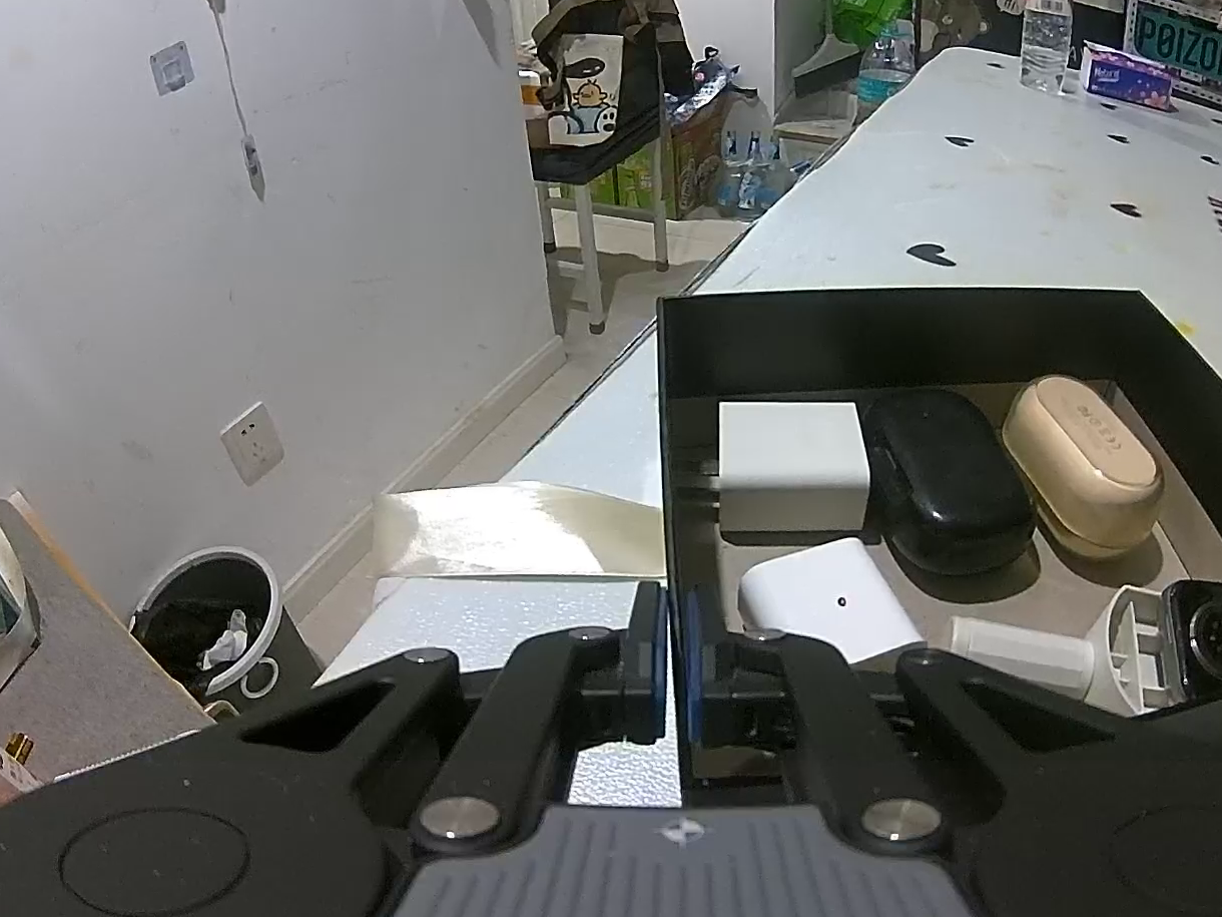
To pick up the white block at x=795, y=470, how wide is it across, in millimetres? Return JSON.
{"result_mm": 49}
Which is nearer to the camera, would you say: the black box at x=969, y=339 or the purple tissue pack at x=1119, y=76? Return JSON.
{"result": "black box"}
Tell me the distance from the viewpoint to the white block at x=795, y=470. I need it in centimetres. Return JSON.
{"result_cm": 24.3}
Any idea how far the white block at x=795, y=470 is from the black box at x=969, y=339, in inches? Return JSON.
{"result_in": 3.6}
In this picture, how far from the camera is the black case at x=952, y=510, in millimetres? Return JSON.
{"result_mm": 224}
